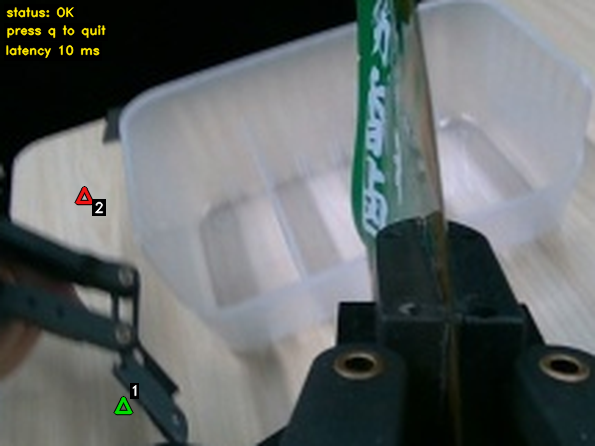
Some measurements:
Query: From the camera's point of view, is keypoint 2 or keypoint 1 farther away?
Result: keypoint 2
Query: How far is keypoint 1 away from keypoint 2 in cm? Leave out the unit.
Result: 18.8
